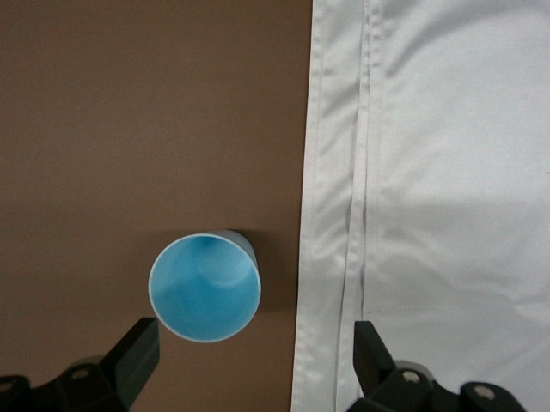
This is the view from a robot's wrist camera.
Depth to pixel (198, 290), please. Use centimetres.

I'd estimate 28.9 centimetres.

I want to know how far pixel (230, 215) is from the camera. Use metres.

About 0.303 metres from the camera.

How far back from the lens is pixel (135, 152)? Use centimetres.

29.8 centimetres, roughly.

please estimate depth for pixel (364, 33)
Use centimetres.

28.6 centimetres, roughly.

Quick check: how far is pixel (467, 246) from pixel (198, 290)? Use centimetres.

approx 24.4 centimetres

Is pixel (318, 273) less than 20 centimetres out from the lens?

no

